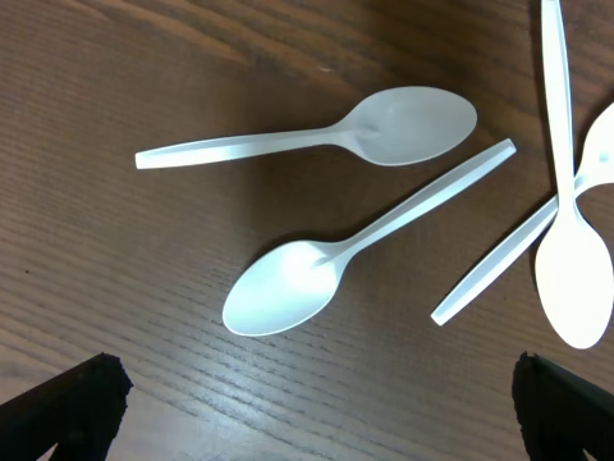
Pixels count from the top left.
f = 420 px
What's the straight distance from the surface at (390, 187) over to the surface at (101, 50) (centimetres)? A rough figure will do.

16 centimetres.

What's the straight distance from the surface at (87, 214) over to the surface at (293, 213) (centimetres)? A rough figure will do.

11 centimetres.

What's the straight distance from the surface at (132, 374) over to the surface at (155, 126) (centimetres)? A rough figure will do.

13 centimetres.

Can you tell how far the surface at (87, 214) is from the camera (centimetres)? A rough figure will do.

21 centimetres.

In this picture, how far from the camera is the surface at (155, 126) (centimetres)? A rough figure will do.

21 centimetres.

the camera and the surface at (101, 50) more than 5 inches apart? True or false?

True.

